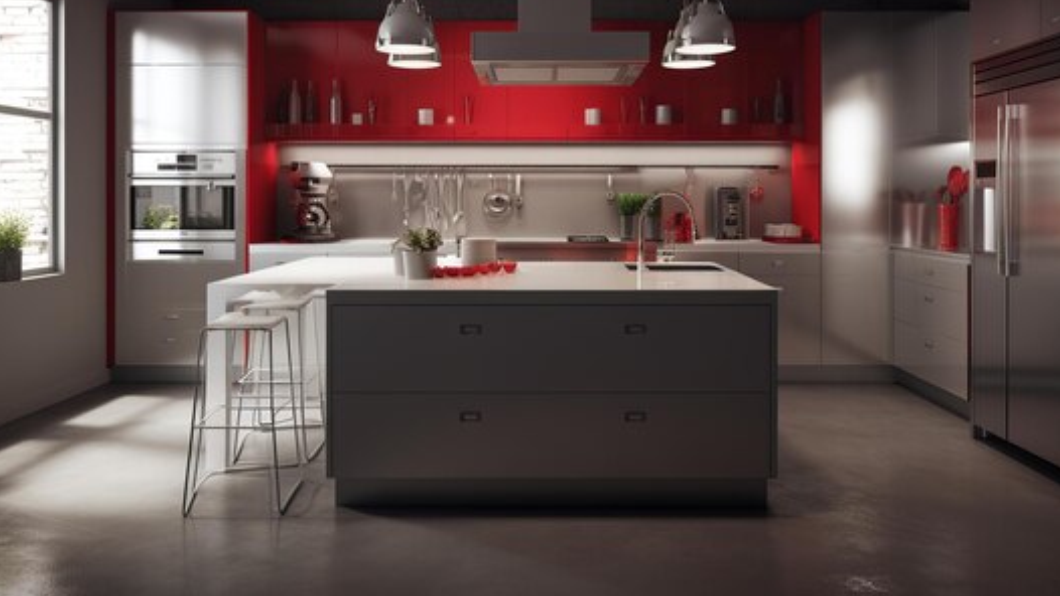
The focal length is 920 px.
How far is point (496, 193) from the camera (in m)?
7.00
